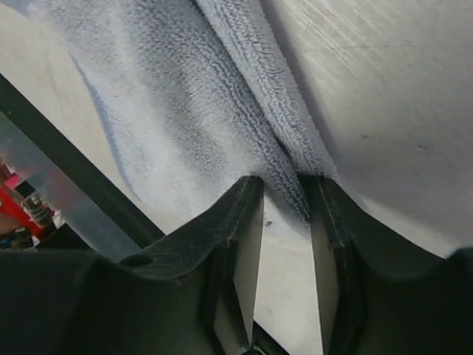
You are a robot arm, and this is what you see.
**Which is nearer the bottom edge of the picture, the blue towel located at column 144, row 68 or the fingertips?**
the fingertips

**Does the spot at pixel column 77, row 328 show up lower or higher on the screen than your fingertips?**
lower

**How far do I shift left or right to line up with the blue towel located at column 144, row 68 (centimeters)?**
4.2cm left

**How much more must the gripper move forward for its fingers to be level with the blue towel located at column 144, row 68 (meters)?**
around 0.016m

